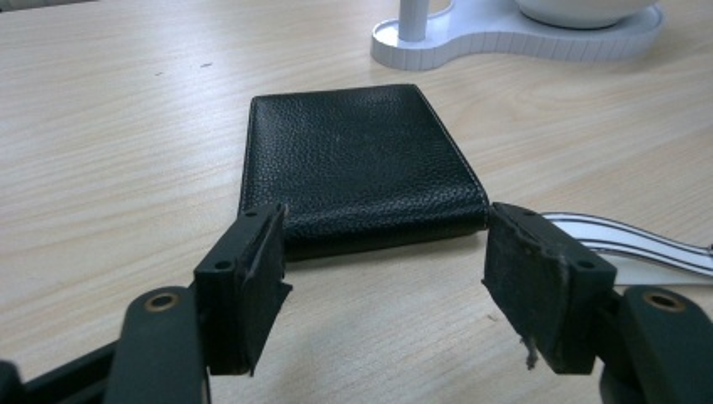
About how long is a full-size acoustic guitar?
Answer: A full-size acoustic guitar is usually about one metre long.
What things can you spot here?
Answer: I can see a black wallet, a pale wood-grain tabletop, a whitish base with a post and a rounded object, a white band with dark lines, and two gripper jaws.
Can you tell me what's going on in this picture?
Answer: A gripper with two dark jaws is reaching towards a folded black wallet on a pale wooden table. Behind it is a whitish base with a post and a rounded white object on it, and a white curved band with dark lines lies off to the right.
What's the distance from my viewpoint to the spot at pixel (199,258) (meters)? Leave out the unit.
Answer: 0.14
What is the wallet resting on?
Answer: A pale wooden tabletop.
